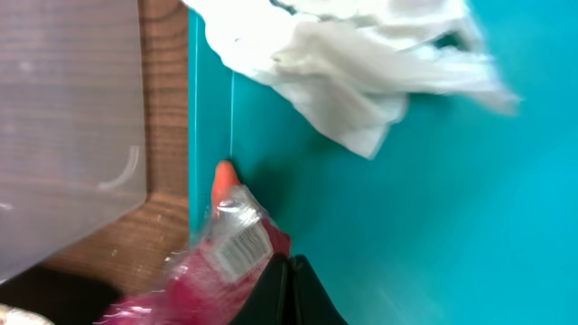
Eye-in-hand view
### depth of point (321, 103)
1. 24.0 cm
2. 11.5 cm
2

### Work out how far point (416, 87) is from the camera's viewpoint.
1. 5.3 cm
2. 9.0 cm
2

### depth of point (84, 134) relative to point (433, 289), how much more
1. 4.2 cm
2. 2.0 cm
1

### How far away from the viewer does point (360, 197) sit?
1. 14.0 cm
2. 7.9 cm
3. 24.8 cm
1

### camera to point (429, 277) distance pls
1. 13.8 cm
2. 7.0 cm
1

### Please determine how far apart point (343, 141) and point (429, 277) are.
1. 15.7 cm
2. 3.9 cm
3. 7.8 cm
3

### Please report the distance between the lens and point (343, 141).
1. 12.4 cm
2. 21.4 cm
1

